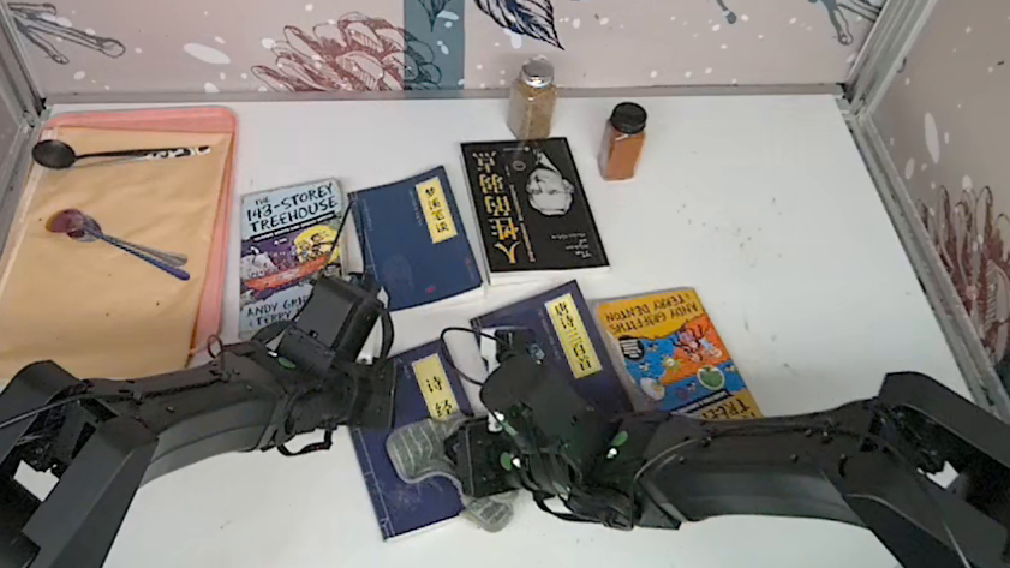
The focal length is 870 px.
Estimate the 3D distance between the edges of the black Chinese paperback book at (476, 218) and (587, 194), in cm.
14.5
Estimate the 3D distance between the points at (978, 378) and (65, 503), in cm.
100.9
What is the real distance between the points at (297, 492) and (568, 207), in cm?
47.2
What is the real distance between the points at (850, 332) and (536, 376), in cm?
49.4
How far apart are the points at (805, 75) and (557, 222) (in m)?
0.472
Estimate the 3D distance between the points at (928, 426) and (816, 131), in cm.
79.3
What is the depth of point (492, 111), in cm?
120.5
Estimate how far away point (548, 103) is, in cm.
112.9
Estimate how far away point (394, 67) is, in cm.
125.8
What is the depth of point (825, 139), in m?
1.202
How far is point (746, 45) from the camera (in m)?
1.234
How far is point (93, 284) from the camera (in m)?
1.040
